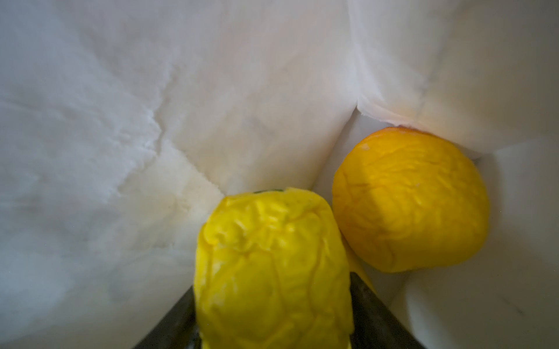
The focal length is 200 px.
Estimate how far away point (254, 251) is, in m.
0.065
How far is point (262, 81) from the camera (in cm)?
7.8
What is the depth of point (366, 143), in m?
0.106
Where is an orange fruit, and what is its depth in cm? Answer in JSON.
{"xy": [408, 202], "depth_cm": 8.3}
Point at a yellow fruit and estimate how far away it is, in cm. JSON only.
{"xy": [272, 265], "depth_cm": 6.3}
